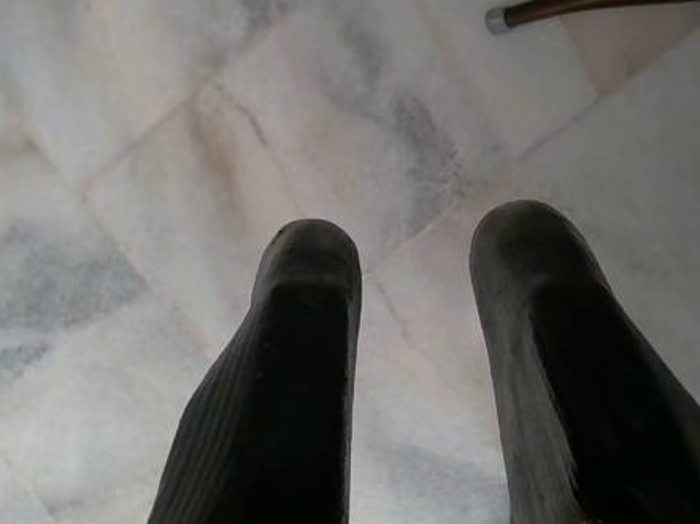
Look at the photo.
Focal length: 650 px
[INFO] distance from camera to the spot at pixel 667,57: 584 millimetres
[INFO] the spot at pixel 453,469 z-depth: 618 millimetres
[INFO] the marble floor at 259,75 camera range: 663 millimetres
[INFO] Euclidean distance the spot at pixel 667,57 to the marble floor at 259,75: 402 millimetres
